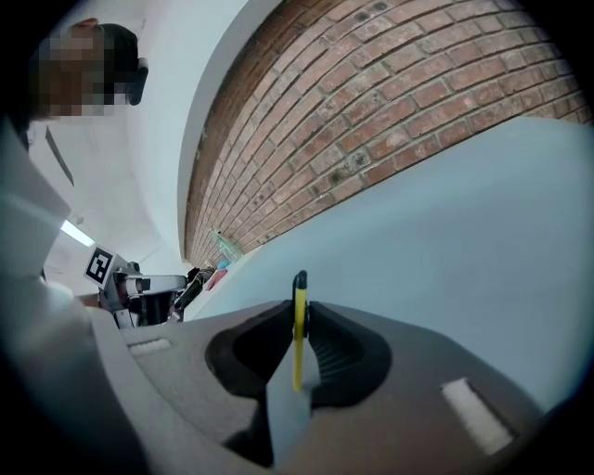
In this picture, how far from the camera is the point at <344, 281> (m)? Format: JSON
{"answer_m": 0.175}
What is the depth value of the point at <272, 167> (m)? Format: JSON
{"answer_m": 0.514}
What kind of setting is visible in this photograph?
The setting is an indoor space with a red brick wall beside a smooth, pale blue surface.
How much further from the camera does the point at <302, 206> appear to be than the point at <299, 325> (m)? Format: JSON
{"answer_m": 0.462}
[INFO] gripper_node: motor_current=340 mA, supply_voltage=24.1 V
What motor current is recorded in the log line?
The recorded motor current is 340 mA.
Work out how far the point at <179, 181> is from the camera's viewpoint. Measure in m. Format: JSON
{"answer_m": 0.695}
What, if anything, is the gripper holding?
A slim yellow and black object
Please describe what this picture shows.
The picture is a wide-angle view from a gripper with dark fingers closed around a slim yellow and black object, with a pale blue surface, a red brick wall and some equipment bearing a black-and-white square marker in the background.
